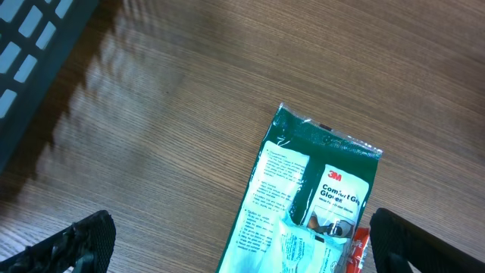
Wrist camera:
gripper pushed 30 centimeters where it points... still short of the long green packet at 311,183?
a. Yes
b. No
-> b. No
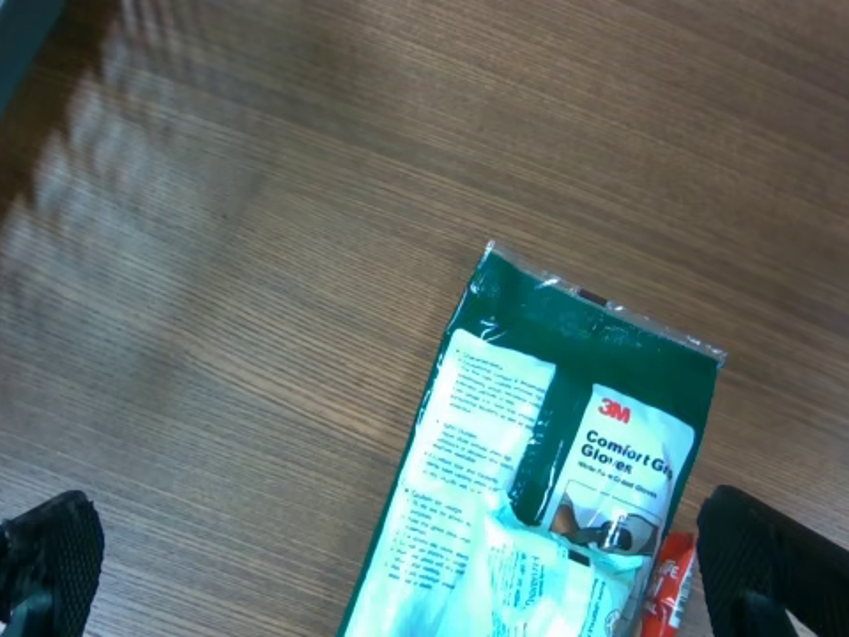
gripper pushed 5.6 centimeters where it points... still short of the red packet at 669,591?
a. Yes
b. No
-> a. Yes
